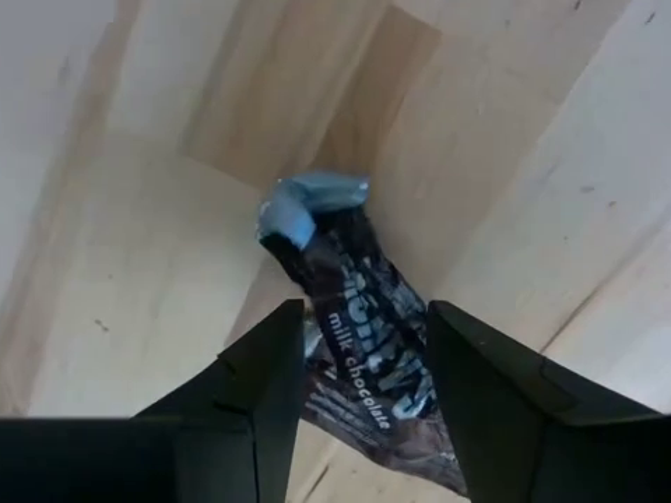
For this image, determine the depth of the spot at 17,187. In millimeters, please. A rough figure will do. Answer in JSON. -> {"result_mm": 103}
Less than 60 mm from the camera: is that where the spot at 351,253 is? Answer in JSON. -> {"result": false}
Report the depth value at the spot at 188,200. In millimeters, please. A rough figure will do. Answer in JSON. -> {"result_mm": 105}
